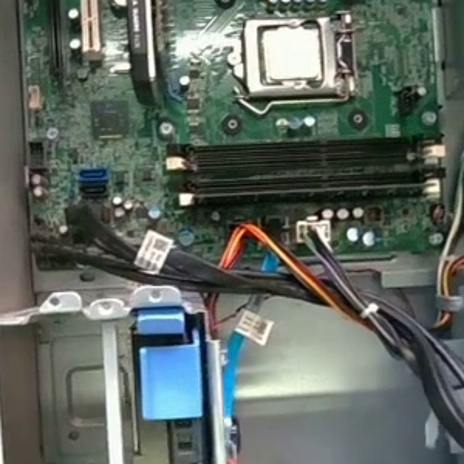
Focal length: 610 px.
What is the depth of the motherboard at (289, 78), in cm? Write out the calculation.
True size: about 24.2 cm
Endpoints: (26, 81), (436, 77)
Apparent size = sqrt((436 - 26)^2 + (81 - 77)^2) = 410 px
Depth = focal length * true size / apparent size = 610 * 24.2 / 410 = 36.0 cm
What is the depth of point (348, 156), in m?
0.356
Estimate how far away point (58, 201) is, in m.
0.354
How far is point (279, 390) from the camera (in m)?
0.379
